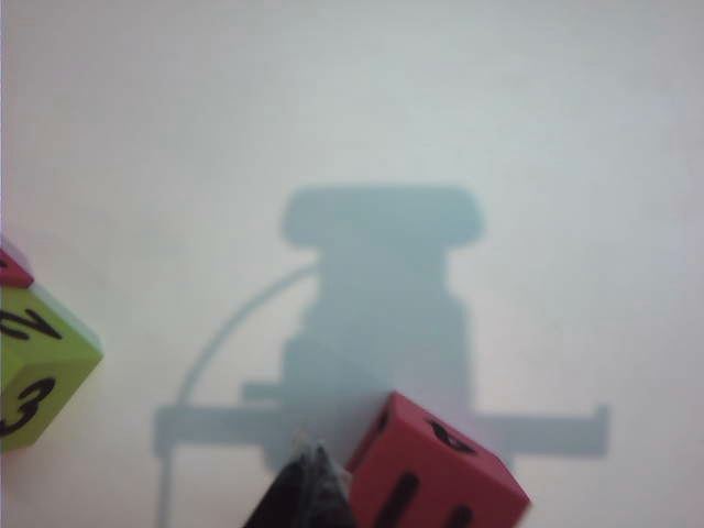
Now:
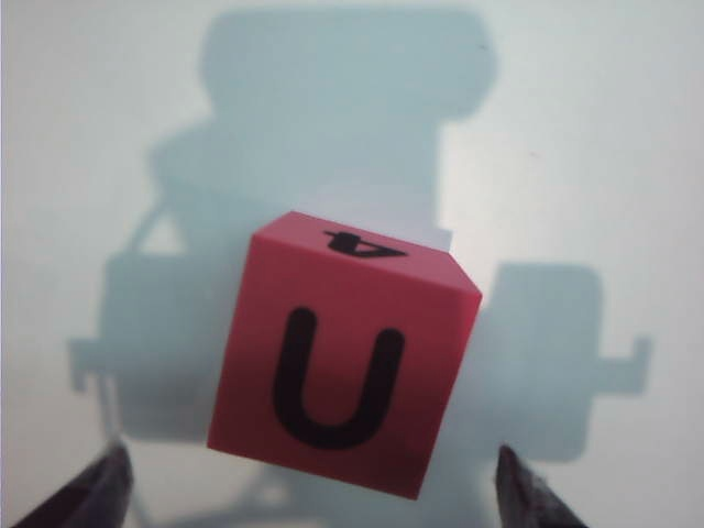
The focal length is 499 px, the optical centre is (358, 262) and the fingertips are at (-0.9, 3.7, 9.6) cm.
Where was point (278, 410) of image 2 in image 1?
out of view
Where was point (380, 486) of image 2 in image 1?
out of view
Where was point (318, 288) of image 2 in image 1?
[425, 463]
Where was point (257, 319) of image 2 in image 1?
[378, 472]
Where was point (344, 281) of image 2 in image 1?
[444, 464]
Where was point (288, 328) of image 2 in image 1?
[398, 485]
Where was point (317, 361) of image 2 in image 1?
[411, 513]
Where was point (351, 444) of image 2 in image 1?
out of view
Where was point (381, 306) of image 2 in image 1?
[463, 488]
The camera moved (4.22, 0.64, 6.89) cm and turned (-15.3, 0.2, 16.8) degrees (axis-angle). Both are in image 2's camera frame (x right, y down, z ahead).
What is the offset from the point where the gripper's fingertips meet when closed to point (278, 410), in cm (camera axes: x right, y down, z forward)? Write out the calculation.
In image 1: out of view, so can't triangulate
Depth by eye ≈ 11.4 cm
Right of the camera = (x - centre x) * depth / focal length = (278 - 358) * 11.4 / 499 = -1.8 cm
Down from the camera = (y - centre y) * depth / focal length = (410 - 262) * 11.4 / 499 = 3.4 cm
Offset = (right, down, depth) - fingertips = (-1.8, 3.4, 11.4) - (-0.9, 3.7, 9.6) = (-0.9, -0.3, 1.8) cm
Between the fingers? no
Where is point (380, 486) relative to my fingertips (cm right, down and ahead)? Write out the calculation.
In image 1: out of view, so can't triangulate
Depth by eye ≈ 11.6 cm
Right of the camera = (x - centre x) * depth / focal length = (380 - 358) * 11.6 / 499 = 0.5 cm
Down from the camera = (y - centre y) * depth / focal length = (486 - 262) * 11.6 / 499 = 5.2 cm
Offset = (right, down, depth) - fingertips = (0.5, 5.2, 11.6) - (-0.9, 3.7, 9.6) = (1.4, 1.5, 2.0) cm
Between the fingers? no
